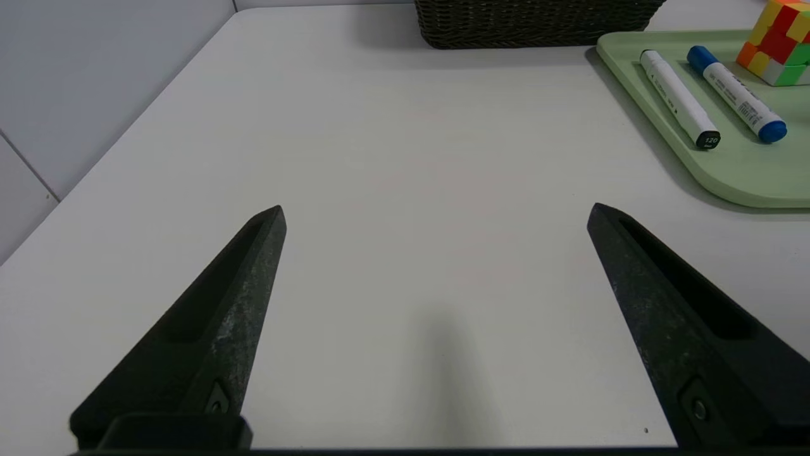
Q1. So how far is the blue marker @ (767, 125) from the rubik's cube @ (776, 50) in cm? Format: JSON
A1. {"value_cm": 11.3}

